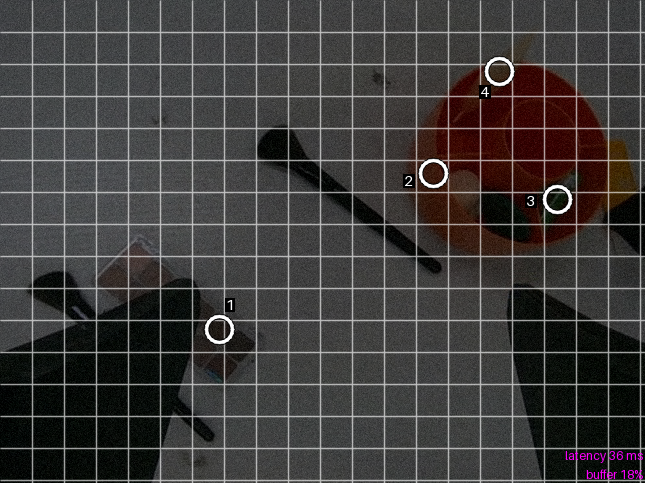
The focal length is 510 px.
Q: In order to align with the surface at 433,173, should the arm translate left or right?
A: right
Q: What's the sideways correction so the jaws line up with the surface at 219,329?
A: 112 mm to the left
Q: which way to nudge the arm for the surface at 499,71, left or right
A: right
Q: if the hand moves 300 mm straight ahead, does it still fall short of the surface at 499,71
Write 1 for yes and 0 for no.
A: 0
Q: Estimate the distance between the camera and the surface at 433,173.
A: 376 mm
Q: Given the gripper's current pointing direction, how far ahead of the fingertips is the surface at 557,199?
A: 208 mm
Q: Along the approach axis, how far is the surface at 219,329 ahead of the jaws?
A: 112 mm
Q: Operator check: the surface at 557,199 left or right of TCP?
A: right
